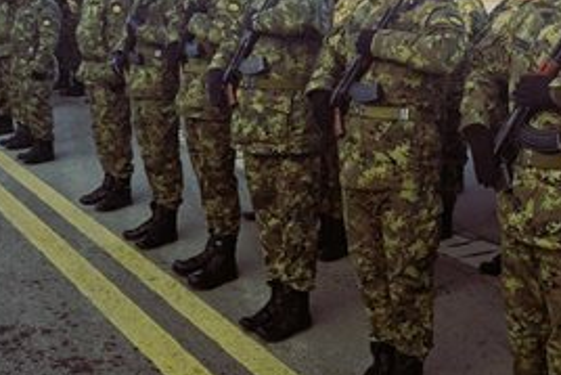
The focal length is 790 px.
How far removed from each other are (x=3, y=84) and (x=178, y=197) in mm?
4460

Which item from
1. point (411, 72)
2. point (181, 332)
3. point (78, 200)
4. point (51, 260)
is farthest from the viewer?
point (78, 200)

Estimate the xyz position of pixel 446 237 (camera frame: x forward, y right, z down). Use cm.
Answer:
(572, 122, 36)

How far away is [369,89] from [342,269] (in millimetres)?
2035

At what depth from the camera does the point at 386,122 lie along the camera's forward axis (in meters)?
3.35

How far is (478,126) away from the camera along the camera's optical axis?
2.77 metres

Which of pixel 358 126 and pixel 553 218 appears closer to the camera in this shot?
pixel 553 218

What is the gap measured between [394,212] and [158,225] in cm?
249

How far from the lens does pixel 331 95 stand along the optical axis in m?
3.56

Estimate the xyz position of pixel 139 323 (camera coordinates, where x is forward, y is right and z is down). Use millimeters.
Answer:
(4151, -713, 682)

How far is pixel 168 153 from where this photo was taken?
553 cm

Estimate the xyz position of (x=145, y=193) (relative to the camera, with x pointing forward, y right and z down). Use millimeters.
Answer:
(6672, -1117, 40)

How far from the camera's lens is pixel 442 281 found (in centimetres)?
481

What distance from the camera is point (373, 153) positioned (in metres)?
3.35

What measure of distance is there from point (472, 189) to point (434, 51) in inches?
166

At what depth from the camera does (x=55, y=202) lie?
6.36m

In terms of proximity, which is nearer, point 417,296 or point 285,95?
point 417,296

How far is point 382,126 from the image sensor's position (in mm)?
3349

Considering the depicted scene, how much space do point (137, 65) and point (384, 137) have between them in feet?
9.04

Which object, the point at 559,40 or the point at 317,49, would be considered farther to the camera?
the point at 317,49

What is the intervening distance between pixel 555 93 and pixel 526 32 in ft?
1.09

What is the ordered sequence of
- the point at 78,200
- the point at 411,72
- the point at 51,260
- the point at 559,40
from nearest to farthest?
the point at 559,40
the point at 411,72
the point at 51,260
the point at 78,200

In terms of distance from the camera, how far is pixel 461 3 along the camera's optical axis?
688cm
